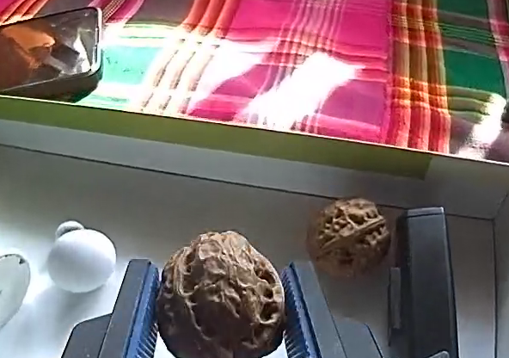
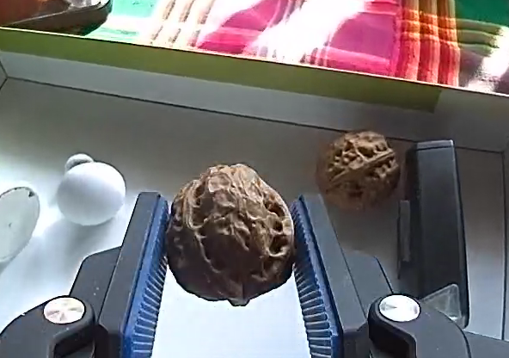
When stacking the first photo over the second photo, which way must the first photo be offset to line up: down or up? up
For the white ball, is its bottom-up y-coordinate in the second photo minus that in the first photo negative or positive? positive
